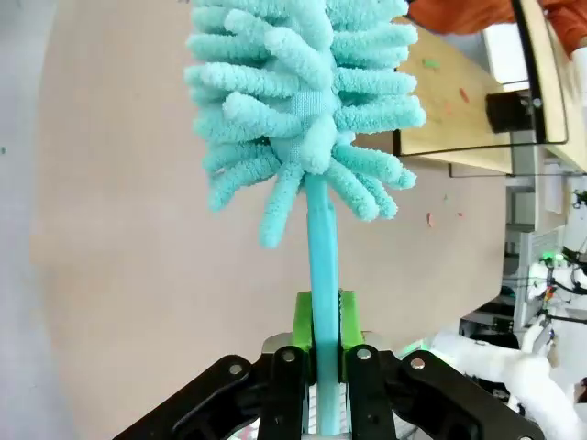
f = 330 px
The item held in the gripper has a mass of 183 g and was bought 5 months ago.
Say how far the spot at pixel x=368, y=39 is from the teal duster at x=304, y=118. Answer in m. ~0.039 meters.
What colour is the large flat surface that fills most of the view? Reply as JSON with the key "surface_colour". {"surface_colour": "beige"}
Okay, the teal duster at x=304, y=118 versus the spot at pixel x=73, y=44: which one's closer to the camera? The teal duster at x=304, y=118.
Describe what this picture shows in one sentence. A robotic gripper with green finger pads holds a teal fluffy duster by its handle over a beige surface, with other equipment visible on the right.
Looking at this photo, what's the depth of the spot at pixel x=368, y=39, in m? ~0.108 meters.
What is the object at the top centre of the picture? It is a fluffy duster.
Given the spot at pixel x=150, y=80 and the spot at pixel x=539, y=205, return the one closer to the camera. The spot at pixel x=150, y=80.
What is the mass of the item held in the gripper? The held item has a mass of 183 g.
